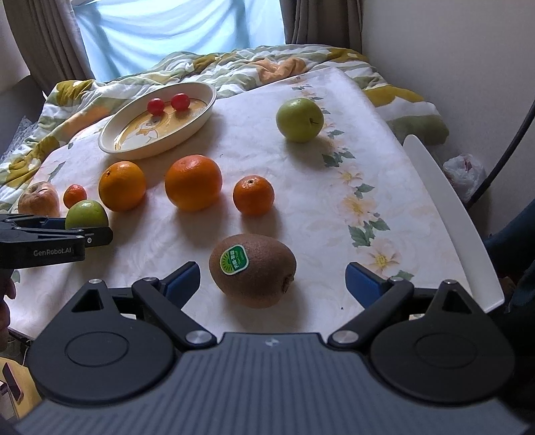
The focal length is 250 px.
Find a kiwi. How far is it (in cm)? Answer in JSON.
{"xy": [252, 271], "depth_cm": 15.0}
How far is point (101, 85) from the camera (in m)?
0.853
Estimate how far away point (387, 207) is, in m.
0.212
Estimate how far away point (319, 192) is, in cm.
23.6
